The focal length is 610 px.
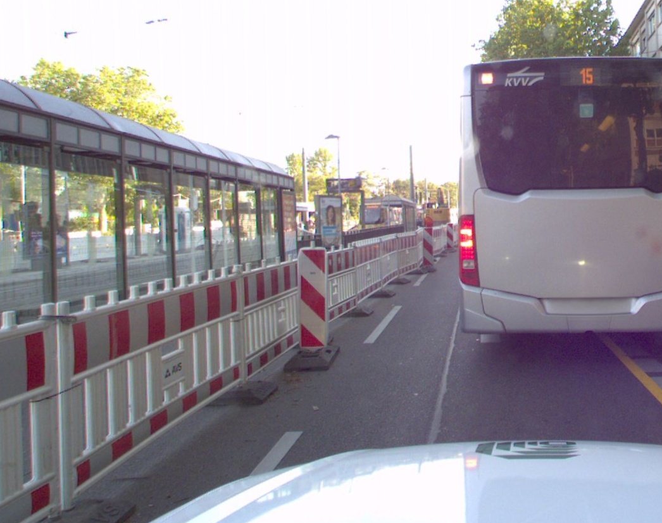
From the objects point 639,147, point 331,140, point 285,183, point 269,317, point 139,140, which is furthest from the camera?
point 331,140

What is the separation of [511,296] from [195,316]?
2693mm

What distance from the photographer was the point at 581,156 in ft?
17.7

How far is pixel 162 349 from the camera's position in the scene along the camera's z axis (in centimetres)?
453

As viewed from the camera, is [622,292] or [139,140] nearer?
[622,292]

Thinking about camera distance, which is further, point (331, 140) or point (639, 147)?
point (331, 140)

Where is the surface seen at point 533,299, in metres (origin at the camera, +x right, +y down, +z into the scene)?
(1.92, 0.38, 5.65)

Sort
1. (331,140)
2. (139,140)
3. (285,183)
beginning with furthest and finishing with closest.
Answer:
(331,140) > (285,183) > (139,140)

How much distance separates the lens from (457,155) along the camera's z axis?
5.80 m

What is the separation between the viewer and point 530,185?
18.4 ft

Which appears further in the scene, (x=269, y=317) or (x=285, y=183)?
(x=285, y=183)

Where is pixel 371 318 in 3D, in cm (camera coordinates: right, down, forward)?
(67, 82, 941)

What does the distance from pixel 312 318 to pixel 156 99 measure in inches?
2859

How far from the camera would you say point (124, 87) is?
71.0 metres

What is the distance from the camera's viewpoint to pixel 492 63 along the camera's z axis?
5.64 meters

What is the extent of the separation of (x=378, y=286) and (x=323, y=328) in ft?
15.8

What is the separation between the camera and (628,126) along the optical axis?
526 cm

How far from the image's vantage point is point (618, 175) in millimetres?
5295

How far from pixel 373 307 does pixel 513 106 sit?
5.45 meters

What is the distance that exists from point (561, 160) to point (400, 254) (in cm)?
894

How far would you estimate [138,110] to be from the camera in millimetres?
62600

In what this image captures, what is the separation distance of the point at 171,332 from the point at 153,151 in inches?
236

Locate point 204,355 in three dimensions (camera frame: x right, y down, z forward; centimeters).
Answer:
(-84, 66, 509)
